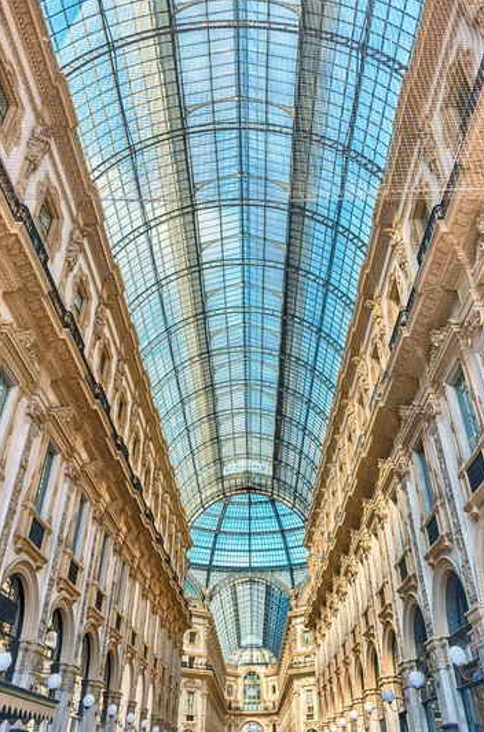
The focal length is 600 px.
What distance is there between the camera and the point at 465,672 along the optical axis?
15.7 metres

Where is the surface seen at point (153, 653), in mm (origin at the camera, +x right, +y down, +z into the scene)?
(-5259, 17042, 36299)

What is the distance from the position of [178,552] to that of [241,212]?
2861 centimetres

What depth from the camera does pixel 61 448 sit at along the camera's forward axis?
20427mm

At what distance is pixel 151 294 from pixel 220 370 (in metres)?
16.9

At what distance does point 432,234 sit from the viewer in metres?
16.0

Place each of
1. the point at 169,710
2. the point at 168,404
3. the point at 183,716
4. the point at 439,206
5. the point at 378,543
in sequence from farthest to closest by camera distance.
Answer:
the point at 183,716
the point at 168,404
the point at 169,710
the point at 378,543
the point at 439,206

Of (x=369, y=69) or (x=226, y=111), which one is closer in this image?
(x=369, y=69)

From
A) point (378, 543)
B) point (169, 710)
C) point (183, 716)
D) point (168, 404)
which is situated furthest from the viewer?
point (183, 716)

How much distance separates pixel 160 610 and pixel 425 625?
82.9ft

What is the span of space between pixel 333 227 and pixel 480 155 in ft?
72.9

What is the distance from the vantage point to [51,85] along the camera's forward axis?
1878cm

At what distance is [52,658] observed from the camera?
19.3 meters

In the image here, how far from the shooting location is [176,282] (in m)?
43.2

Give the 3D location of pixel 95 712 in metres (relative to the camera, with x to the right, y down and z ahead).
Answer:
(-5.65, 13.37, 23.69)

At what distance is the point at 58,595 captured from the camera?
64.0 ft

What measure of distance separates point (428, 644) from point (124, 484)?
14974 mm

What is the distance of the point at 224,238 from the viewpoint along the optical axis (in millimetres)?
42263

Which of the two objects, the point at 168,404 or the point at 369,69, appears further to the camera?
the point at 168,404

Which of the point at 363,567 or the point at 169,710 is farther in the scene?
the point at 169,710

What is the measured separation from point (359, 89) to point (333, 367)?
2411 cm

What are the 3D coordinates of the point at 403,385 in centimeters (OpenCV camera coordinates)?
(550, 65, 2057)

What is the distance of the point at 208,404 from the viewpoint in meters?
60.7
